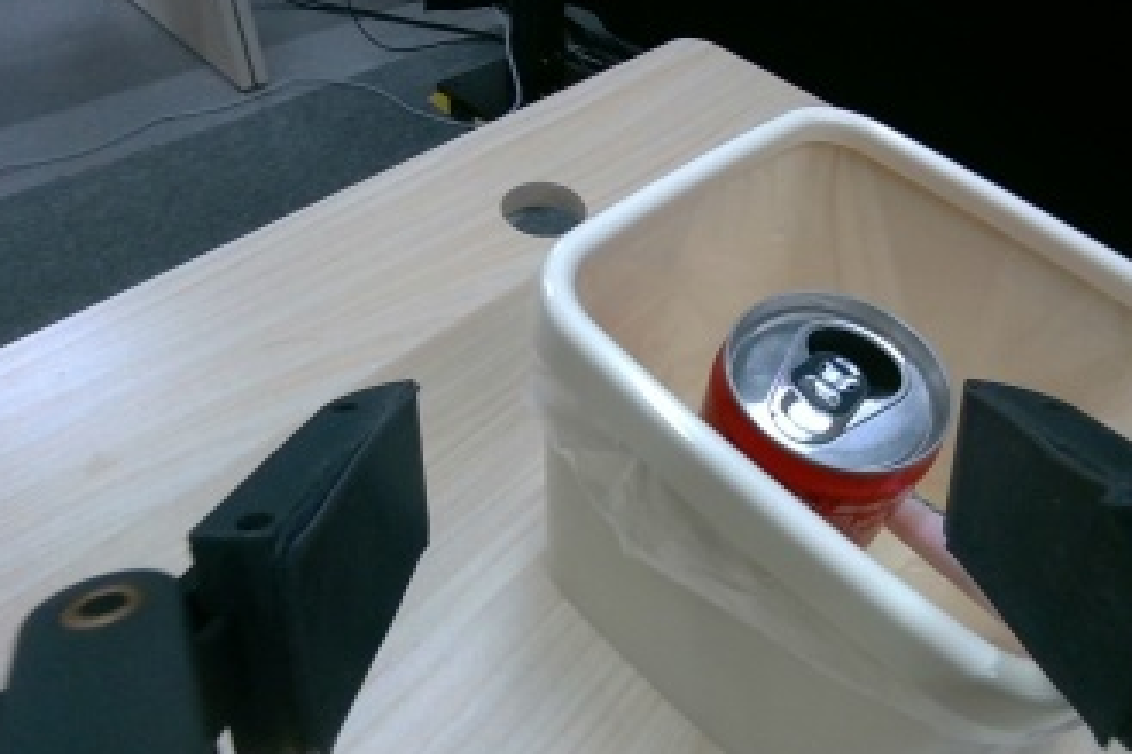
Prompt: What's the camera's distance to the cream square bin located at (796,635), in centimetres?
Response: Looks like 17.4 cm.

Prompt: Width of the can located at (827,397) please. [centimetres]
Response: Something like 5.5 cm.

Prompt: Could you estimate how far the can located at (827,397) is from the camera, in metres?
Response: Depth: 0.171 m.

